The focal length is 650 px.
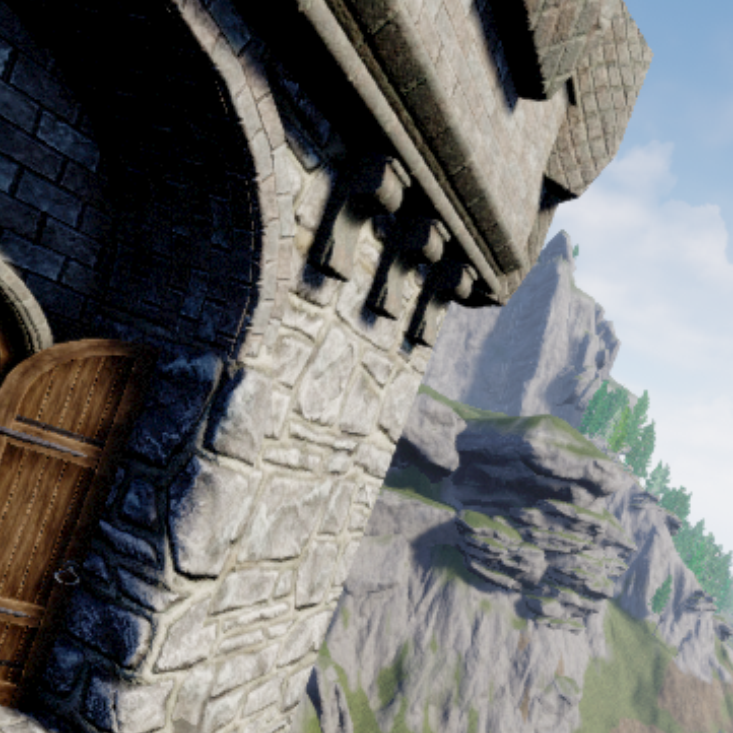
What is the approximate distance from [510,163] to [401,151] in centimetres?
199

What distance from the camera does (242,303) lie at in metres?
4.28

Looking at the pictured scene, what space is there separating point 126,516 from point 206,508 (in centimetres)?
59

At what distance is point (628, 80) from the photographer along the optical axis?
24.0 ft

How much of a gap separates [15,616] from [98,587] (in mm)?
574

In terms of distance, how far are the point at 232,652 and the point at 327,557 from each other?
4.64ft

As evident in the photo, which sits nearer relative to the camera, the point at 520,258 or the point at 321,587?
the point at 321,587

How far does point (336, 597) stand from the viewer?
692 cm

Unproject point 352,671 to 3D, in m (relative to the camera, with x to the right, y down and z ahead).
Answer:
(-1.63, 34.98, 70.71)

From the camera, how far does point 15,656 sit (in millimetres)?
4332

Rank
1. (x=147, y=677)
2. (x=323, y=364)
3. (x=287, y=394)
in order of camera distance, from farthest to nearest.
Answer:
(x=323, y=364)
(x=287, y=394)
(x=147, y=677)

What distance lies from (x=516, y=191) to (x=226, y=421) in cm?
389

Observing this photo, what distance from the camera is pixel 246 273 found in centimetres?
423

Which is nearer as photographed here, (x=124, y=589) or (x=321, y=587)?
(x=124, y=589)

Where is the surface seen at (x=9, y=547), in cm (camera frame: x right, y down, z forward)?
(-236, 122, 433)

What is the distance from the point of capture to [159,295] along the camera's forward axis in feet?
15.1

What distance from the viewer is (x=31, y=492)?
14.3ft

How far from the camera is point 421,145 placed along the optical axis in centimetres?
483

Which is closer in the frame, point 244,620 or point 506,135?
point 244,620

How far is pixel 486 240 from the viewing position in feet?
21.1

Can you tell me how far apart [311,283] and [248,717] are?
165 inches

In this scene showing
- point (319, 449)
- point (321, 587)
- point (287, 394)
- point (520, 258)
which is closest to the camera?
point (287, 394)

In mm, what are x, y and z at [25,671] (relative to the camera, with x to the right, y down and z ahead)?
(-2306, 2077, 4312)
